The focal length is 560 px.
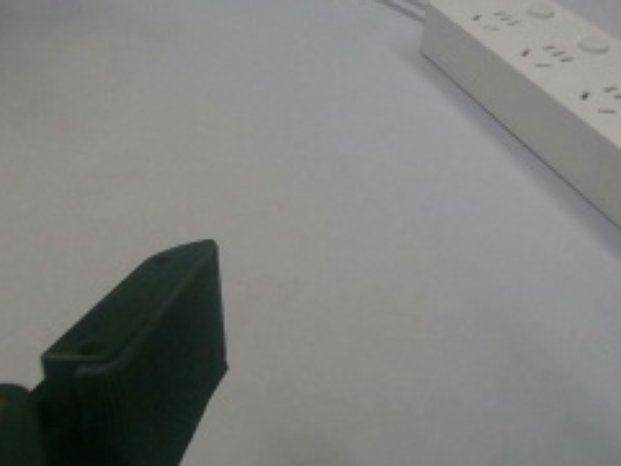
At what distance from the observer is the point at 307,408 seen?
16.5cm

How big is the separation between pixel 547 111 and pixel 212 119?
0.507 feet

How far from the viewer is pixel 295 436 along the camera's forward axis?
159 millimetres

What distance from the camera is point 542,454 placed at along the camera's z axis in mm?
151

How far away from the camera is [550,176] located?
0.782 feet

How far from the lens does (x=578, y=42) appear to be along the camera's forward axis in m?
0.264

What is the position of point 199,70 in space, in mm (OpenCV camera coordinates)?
(-59, -88, 310)

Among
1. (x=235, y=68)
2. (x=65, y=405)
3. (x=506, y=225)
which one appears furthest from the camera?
(x=235, y=68)

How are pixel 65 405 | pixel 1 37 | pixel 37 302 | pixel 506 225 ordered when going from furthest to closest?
pixel 1 37 → pixel 506 225 → pixel 37 302 → pixel 65 405

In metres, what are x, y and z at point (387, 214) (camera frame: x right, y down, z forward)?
(0.031, -0.007, 0.223)

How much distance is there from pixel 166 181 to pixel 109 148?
3.8cm

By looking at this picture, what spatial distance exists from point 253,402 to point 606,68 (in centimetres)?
21.3

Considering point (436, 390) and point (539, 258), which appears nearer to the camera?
point (436, 390)

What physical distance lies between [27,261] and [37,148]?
0.238 feet

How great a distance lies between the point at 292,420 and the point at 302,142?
0.137 m

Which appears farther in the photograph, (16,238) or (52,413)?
(16,238)

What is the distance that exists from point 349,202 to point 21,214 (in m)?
0.128

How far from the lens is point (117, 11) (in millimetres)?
366

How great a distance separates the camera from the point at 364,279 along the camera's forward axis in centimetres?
20.0

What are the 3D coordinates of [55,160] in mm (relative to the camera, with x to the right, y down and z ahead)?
(-110, -31, 254)

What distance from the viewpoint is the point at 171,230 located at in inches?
8.71

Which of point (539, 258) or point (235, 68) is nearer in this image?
point (539, 258)

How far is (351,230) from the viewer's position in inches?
8.60
